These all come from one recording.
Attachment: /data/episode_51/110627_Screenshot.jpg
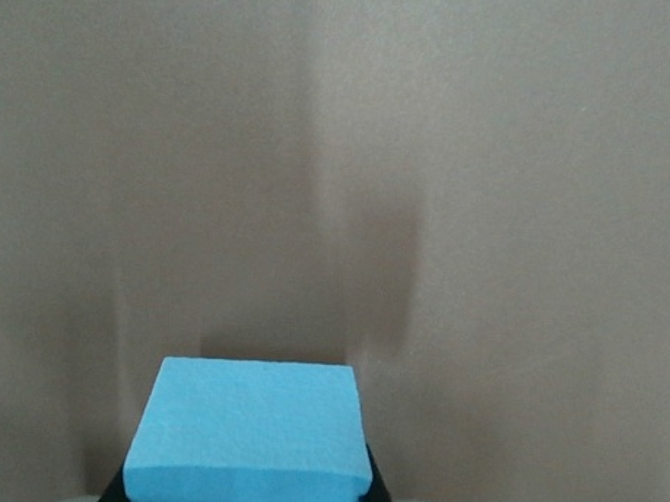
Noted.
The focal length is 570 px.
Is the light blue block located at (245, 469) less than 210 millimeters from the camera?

Yes.

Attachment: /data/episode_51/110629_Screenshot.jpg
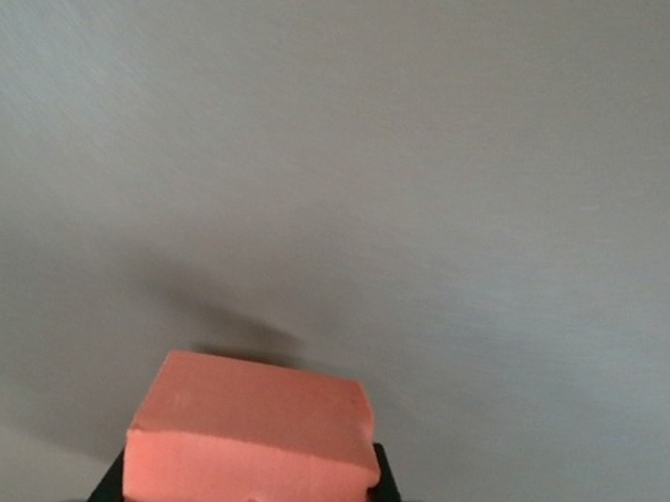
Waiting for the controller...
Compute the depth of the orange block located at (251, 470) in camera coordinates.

Approx. 122 millimeters.

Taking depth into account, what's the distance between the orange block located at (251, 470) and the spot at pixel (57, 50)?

Approx. 147 millimeters.

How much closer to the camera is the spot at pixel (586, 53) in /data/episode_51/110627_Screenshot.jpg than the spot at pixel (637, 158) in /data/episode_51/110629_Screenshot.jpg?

57 millimeters.

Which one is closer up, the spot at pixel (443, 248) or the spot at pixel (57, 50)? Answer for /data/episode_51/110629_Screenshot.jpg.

The spot at pixel (57, 50).

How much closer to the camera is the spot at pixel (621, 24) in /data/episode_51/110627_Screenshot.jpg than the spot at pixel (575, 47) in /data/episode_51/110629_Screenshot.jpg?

48 millimeters.

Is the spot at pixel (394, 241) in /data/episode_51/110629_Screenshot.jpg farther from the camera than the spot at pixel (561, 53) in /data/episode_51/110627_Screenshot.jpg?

Yes.

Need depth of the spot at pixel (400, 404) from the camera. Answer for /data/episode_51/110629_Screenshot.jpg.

Approx. 221 millimeters.

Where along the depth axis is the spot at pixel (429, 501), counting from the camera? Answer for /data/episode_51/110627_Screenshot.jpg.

Approx. 196 millimeters.

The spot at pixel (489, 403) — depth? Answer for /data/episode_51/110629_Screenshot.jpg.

Approx. 228 millimeters.

